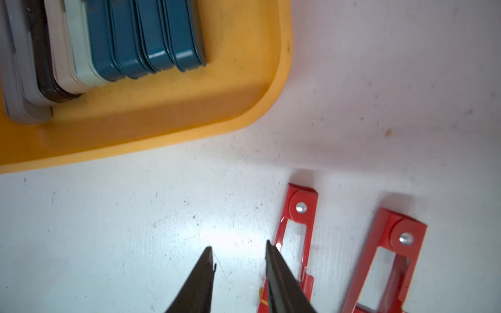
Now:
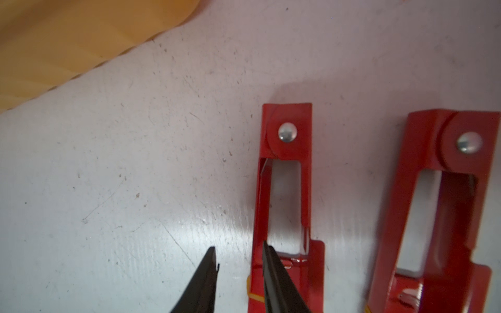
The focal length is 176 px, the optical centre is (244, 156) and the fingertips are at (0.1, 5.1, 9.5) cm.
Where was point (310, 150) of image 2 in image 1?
[313, 220]
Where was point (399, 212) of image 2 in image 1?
[364, 268]
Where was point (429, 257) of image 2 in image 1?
[382, 301]
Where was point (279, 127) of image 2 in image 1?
[296, 203]
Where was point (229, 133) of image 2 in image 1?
[263, 191]
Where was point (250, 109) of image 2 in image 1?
[279, 179]
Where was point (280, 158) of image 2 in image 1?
[295, 221]
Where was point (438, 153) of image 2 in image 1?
[389, 239]
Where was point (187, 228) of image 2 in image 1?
[223, 246]
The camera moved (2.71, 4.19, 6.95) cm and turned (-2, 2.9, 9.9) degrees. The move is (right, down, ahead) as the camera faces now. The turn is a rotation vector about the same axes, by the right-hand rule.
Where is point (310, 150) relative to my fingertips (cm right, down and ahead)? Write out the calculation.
Same point in image 1: (313, 220)
Lens distortion: small, but non-square pixels can throw off triangulation
Depth by eye ≈ 9.4 cm
Right of the camera = (x - centre x) · depth / focal length = (310 - 244) · 9.4 / 176 = 3.5 cm
Down from the camera = (y - centre y) · depth / focal length = (150 - 156) · 9.4 / 176 = -0.3 cm
Offset = (right, down, depth) - fingertips = (3.5, -0.3, 9.4) - (0.1, 5.1, 9.5) = (3.4, -5.4, -0.1) cm
If I closed now, would that point be between the fingertips? no
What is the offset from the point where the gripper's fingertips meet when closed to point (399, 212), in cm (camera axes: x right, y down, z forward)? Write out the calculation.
Same point in image 1: (364, 268)
Lens distortion: small
Corrected for the turn = (364, 268) rotated by (2, -2.9, -9.9) degrees = (365, 236)
Disparity in x = 365 - 399 = -34 px
Pixels from centre = 365 - 244 = 121 px
Depth = (focal length · move right - pixels from centre · move ahead) / disparity = (176 · 2.71 - 121 · 6.95) / (-34) = (476.96 - 840.95) / (-34) = -363.99 / (-34) = 10.7 cm
Right of the camera ≈ 9.5 cm
Down from the camera ≈ 3.2 cm
Offset = (right, down, depth) - fingertips = (9.5, 3.2, 10.7) - (0.1, 5.1, 9.5) = (9.4, -1.9, 1.2) cm
If I closed now, would that point be between the fingertips? no
